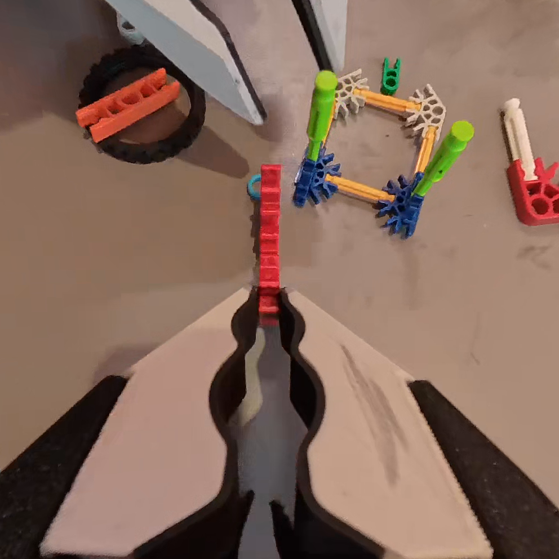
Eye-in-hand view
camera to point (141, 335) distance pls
It's 0.153 metres away.
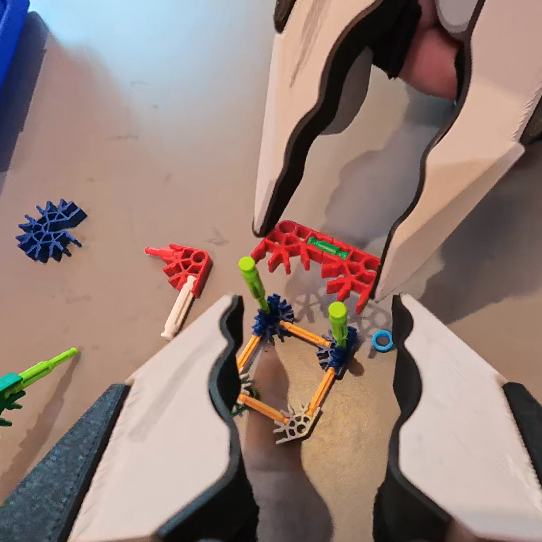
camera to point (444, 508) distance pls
It's 0.056 metres away.
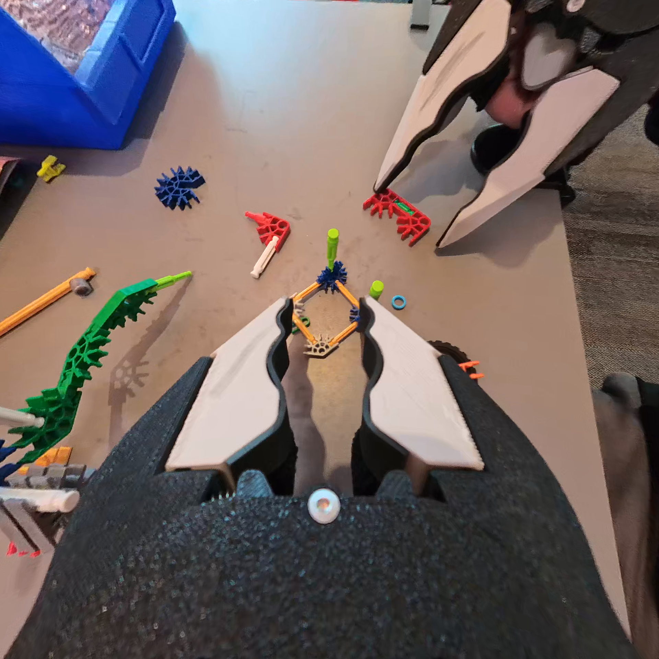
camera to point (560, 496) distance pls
It's 0.056 metres away.
